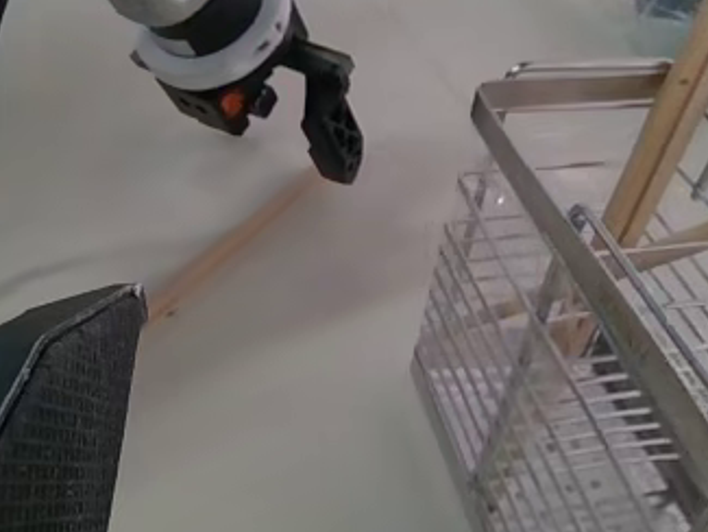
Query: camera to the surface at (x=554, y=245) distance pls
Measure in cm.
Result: 23.3 cm
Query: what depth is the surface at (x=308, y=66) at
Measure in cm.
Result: 37.7 cm
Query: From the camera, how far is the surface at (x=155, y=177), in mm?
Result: 421 mm
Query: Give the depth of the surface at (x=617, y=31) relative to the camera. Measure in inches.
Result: 24.2 in
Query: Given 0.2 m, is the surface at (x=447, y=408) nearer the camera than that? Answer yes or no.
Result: no
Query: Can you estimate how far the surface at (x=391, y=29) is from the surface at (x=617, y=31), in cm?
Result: 16.7 cm
